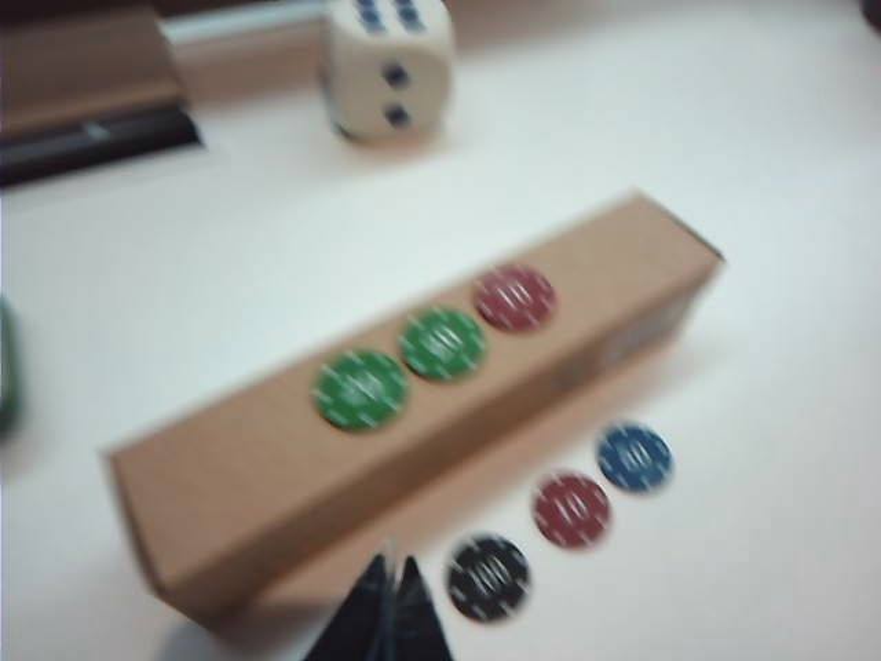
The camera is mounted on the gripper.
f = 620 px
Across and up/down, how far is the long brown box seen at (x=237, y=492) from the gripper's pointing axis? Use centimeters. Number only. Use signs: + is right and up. [-7.3, -8.8]
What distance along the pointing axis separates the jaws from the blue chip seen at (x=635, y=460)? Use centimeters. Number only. 18.8
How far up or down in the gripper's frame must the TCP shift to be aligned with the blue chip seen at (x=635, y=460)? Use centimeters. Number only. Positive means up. -13.6
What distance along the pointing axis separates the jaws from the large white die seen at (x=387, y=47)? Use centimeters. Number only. 37.5
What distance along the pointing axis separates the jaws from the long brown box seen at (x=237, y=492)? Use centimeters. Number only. 11.2
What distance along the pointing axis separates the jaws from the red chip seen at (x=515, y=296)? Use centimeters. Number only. 20.4
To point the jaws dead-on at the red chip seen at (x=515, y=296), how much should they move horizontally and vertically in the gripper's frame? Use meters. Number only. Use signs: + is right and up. [0.037, -0.050]
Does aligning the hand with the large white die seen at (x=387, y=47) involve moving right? no
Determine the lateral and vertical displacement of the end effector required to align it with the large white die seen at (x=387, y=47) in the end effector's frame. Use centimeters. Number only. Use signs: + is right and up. [-3.6, 4.4]
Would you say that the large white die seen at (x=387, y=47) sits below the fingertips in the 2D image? no
